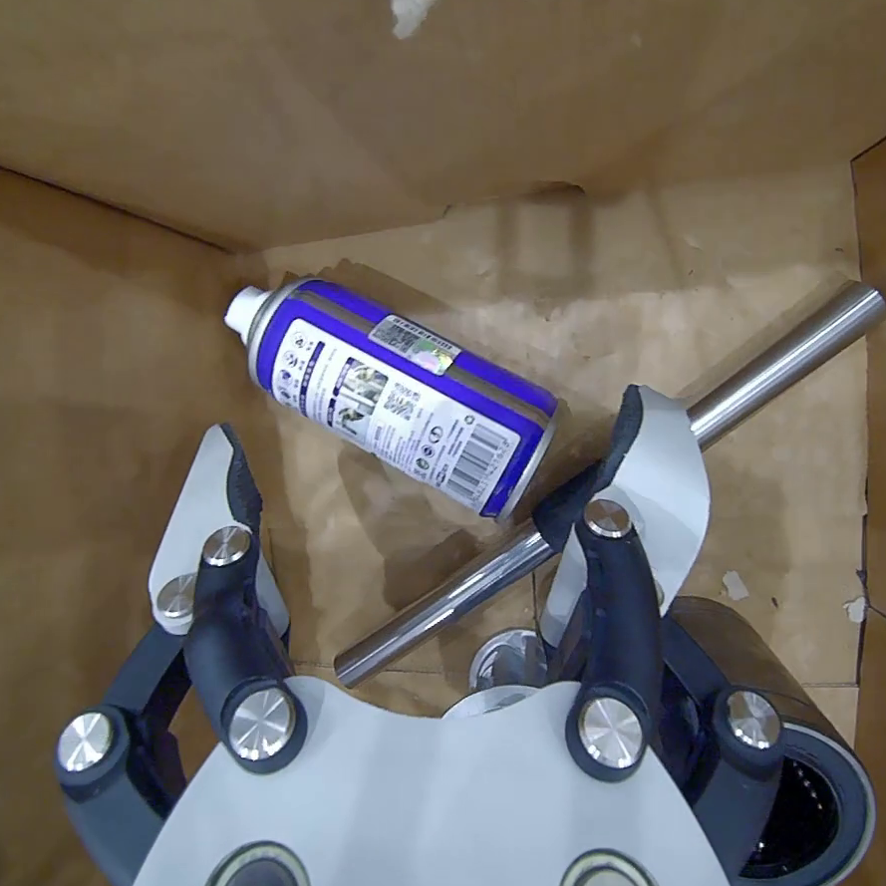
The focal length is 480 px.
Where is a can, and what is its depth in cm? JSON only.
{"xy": [448, 418], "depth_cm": 13.1}
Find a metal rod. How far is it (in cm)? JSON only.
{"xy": [856, 308], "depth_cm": 13.3}
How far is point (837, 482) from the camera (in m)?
0.15
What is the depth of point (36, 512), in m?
0.11
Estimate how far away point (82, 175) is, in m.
0.11
